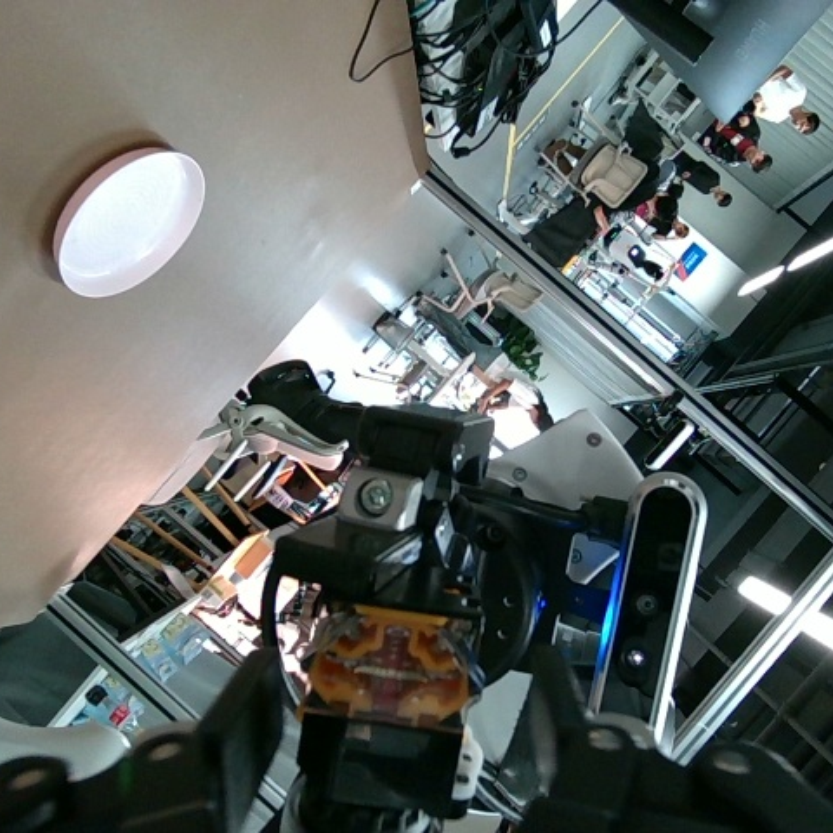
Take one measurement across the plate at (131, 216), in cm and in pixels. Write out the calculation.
Real span ≈ 18.1 cm
Edges: (65, 282), (189, 158)
Span in pixels = √((189 - 65)² + (282 - 158)²) = 175 px
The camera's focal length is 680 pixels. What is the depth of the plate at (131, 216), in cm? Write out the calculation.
Depth = focal length · real span / span in pixels = 680 · 18.1 / 175 = 70.3 cm
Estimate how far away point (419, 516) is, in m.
0.20
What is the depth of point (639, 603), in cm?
25.6
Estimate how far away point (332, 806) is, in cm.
16.7
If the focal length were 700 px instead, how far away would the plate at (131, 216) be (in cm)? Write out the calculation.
Depth = focal length · real span / span in pixels = 700 · 18.1 / 175 = 72.4 cm
